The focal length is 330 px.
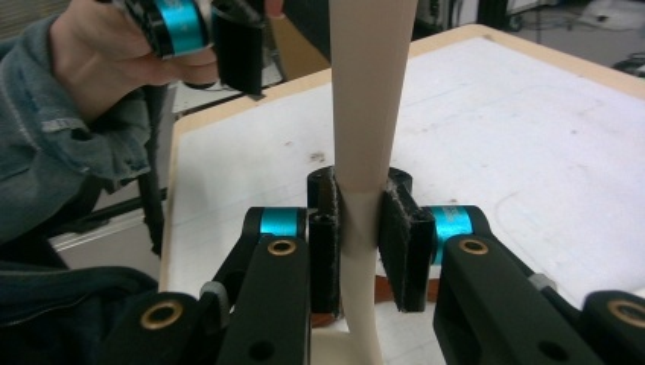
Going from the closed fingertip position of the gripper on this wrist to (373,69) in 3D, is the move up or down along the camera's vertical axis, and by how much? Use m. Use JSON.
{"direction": "up", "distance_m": 0.029}

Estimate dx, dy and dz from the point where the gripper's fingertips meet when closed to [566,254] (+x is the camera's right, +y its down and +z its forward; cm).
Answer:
(16.5, 4.6, 12.2)

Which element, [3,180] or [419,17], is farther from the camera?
[419,17]

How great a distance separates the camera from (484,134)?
352 mm

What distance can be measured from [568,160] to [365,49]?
1.060 ft

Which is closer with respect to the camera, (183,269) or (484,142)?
(183,269)

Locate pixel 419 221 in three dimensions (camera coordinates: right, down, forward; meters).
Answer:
(0.021, 0.009, 0.073)

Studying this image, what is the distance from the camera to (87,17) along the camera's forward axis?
197mm

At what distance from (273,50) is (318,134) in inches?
83.83

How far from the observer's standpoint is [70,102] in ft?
0.79

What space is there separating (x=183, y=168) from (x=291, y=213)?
0.38 meters

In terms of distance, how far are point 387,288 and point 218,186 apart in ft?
0.76

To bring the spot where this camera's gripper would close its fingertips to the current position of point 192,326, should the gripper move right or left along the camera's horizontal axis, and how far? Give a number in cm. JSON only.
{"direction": "left", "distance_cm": 2.9}

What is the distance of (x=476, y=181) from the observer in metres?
0.30

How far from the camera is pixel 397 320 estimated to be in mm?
224

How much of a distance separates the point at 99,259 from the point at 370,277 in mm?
1500

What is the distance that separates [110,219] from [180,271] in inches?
55.17

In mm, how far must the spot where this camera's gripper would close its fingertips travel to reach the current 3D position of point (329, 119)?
340

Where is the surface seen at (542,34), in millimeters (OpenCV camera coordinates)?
(1342, -903, 2006)

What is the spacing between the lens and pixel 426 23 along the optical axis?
211.4 centimetres

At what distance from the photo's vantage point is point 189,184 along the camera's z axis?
39.3cm

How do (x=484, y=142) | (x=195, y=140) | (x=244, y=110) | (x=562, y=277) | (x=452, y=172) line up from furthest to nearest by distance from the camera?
(x=244, y=110) → (x=195, y=140) → (x=484, y=142) → (x=452, y=172) → (x=562, y=277)

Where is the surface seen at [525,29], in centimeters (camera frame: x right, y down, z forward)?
(129.9, -97.5, 210.2)

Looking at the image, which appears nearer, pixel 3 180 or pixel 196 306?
pixel 196 306

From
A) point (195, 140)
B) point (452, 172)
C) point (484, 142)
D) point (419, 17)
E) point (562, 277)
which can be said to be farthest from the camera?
point (419, 17)

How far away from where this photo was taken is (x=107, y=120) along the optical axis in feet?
0.91

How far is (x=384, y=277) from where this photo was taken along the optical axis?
235 mm
